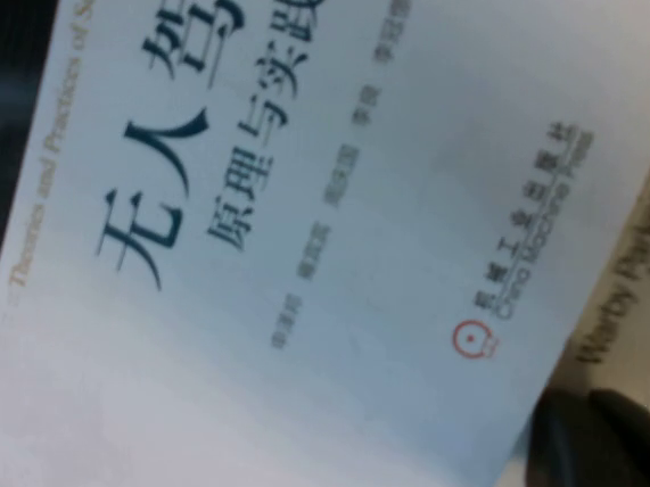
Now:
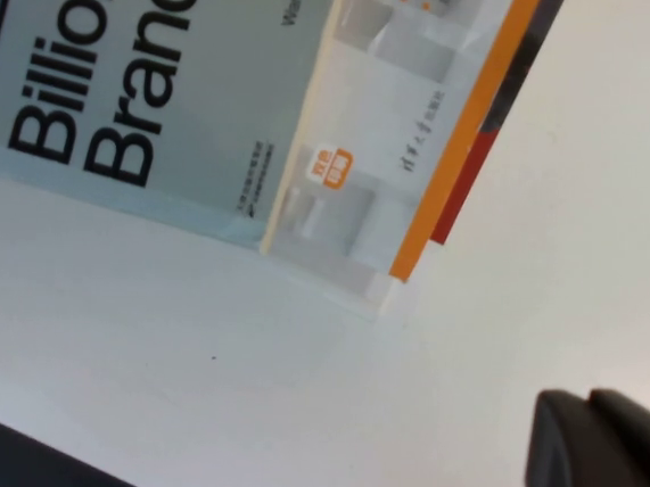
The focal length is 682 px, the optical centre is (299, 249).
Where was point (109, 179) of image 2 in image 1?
out of view
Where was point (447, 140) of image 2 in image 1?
out of view
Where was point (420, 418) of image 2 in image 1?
out of view
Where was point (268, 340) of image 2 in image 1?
out of view
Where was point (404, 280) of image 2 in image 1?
out of view
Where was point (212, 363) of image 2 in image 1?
out of view
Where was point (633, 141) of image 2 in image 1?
out of view
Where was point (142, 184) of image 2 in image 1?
out of view
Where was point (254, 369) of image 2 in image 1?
out of view
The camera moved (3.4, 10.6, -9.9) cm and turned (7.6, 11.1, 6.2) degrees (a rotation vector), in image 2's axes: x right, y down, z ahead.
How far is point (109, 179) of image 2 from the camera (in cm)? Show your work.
Same point in image 1: out of view, so can't triangulate
Depth: about 23.2 cm
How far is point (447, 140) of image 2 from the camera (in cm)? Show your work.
Same point in image 1: out of view, so can't triangulate
Depth: about 24.6 cm
